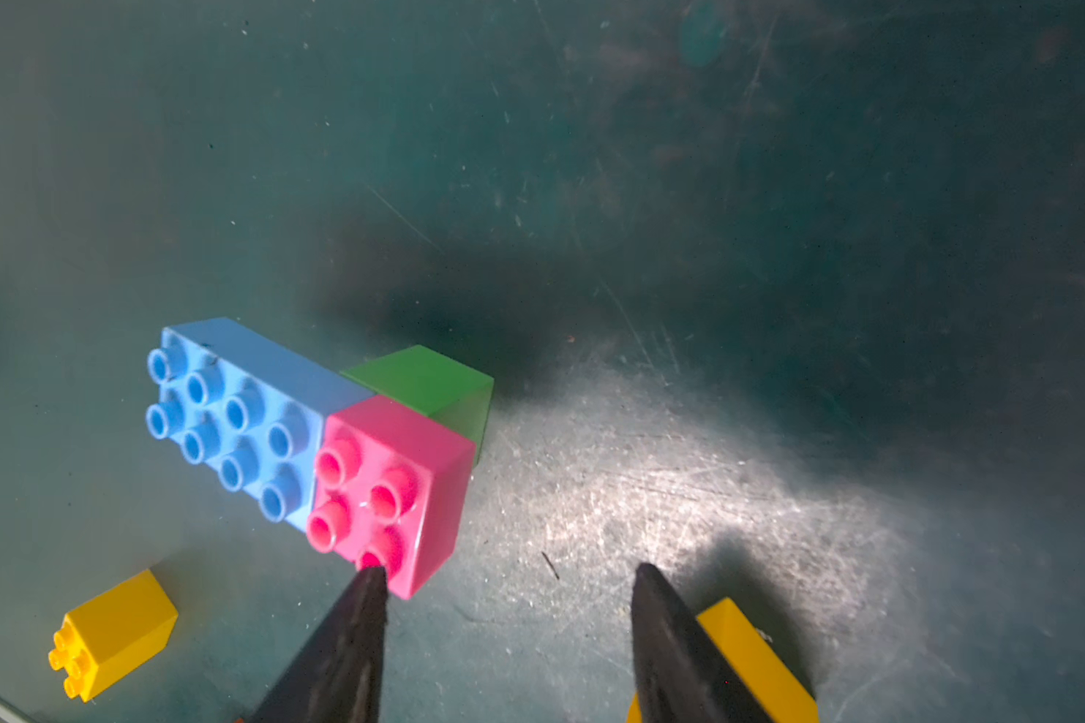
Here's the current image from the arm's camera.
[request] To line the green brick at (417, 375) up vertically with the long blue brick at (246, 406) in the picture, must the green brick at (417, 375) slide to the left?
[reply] Yes.
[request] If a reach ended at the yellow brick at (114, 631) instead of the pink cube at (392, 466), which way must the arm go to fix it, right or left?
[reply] Right.
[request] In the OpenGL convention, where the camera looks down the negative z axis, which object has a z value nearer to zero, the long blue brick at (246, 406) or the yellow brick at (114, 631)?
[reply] The long blue brick.
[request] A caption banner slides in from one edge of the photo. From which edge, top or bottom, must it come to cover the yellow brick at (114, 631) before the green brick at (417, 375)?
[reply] Bottom.
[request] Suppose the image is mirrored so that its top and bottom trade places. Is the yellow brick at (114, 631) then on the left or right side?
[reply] Left.
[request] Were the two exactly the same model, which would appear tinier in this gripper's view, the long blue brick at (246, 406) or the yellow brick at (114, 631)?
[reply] The yellow brick.
